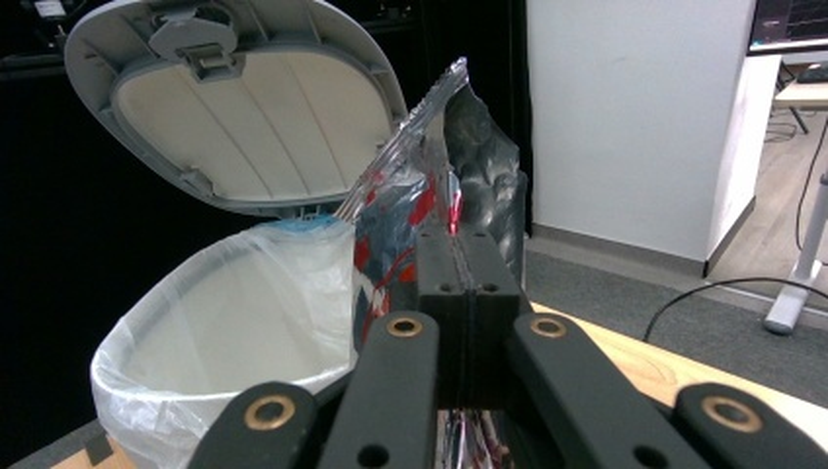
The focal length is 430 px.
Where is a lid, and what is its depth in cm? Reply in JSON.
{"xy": [243, 88], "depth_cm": 25.9}
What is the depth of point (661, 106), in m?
1.499
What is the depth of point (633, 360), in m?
0.493
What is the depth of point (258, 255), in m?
0.365
